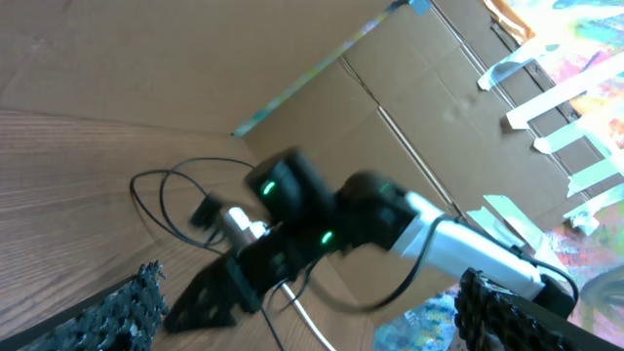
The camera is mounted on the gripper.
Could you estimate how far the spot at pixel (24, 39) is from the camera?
0.383 m.
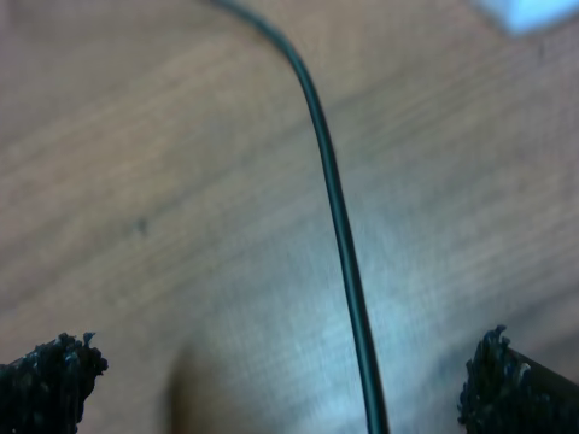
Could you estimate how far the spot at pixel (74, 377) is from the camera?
0.086 m.
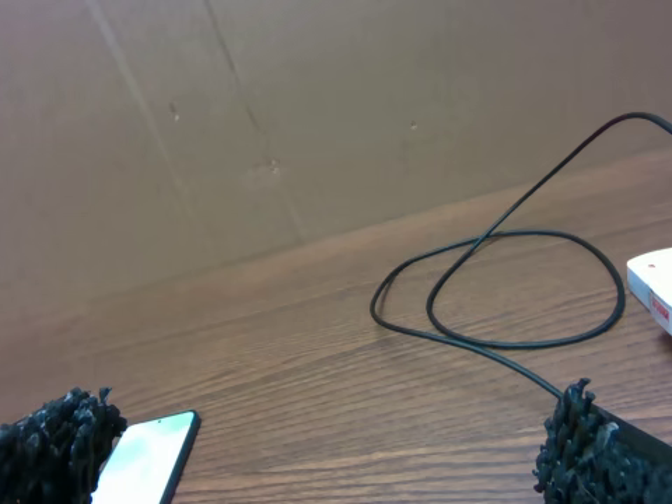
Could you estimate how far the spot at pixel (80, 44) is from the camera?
0.567 m.
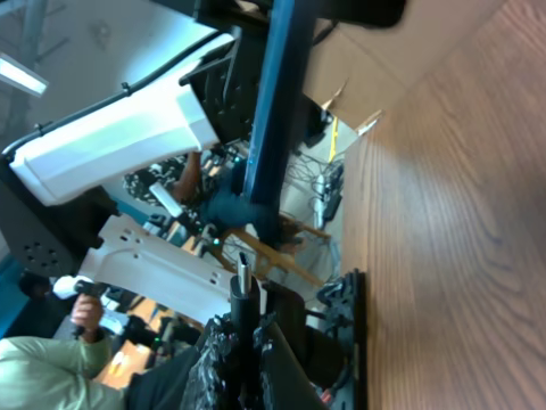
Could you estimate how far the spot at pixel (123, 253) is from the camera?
0.365 m.
